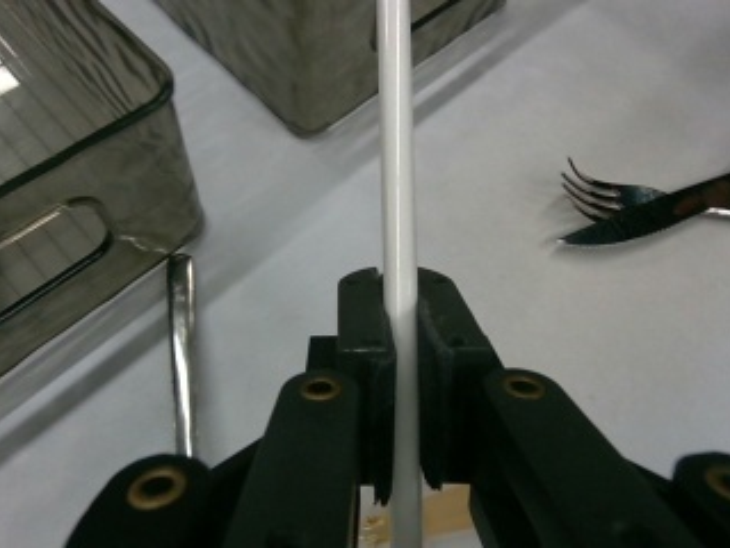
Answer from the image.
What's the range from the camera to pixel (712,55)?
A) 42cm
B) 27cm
B) 27cm
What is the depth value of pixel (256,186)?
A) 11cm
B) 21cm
B) 21cm
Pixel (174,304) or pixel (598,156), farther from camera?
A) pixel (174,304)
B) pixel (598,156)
B) pixel (598,156)
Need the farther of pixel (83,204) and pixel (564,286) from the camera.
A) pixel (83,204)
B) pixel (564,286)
B) pixel (564,286)
